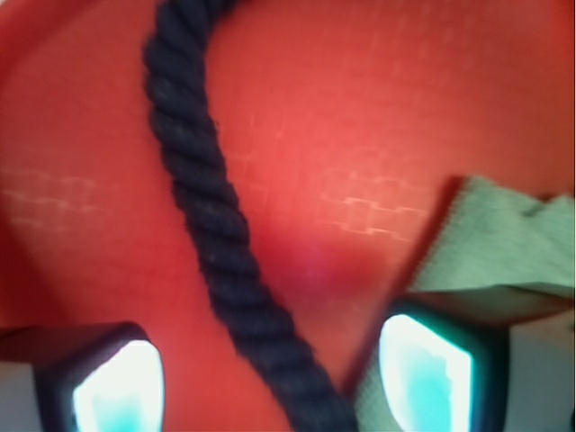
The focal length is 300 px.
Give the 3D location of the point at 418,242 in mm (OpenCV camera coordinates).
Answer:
(46, 7, 93)

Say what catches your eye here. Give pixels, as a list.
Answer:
- blue rope (211,216)

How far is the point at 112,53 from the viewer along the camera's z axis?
0.290ft

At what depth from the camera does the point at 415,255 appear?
0.09m

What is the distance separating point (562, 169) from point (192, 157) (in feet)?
0.41

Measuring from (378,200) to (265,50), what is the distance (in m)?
0.06

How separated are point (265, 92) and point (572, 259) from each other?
0.380 feet

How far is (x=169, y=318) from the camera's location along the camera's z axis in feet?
0.30

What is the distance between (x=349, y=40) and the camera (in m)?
0.09

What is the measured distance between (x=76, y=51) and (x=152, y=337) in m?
0.09

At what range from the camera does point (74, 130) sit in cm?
8.9

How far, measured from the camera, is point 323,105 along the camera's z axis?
9.1cm

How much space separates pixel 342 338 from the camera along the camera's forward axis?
0.309 feet

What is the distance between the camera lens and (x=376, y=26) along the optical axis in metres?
0.09

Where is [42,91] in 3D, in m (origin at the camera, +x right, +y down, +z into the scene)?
(-0.074, -0.042, 0.089)
